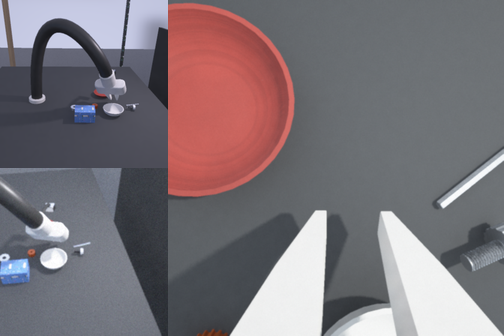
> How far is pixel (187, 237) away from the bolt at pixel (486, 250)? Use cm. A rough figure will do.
19
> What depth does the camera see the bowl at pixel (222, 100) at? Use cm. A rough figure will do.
15
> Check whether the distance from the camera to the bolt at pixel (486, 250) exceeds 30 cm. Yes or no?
No
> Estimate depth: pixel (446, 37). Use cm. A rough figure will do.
18
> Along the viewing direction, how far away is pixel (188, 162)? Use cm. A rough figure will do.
14
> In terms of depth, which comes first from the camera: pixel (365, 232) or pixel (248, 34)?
pixel (248, 34)
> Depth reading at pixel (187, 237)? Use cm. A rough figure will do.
15
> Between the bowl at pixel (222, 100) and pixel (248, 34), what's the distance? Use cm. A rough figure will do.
4
